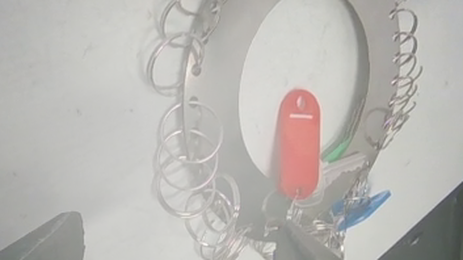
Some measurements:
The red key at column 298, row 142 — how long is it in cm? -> ~4.8 centimetres
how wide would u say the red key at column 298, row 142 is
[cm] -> ~1.9 centimetres
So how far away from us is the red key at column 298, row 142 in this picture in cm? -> ~22.6 centimetres
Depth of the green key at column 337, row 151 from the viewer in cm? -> ~25.6 centimetres
